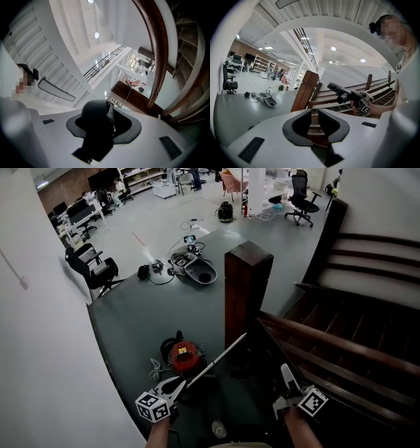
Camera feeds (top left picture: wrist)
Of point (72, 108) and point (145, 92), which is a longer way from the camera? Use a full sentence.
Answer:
Of point (72, 108) and point (145, 92), the more remote from the camera is point (145, 92).
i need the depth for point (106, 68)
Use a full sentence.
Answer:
Looking through the camera, point (106, 68) is about 10.6 feet away.
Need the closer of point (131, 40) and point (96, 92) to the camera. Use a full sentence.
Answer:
Of point (131, 40) and point (96, 92), the one in front from the camera's view is point (131, 40).
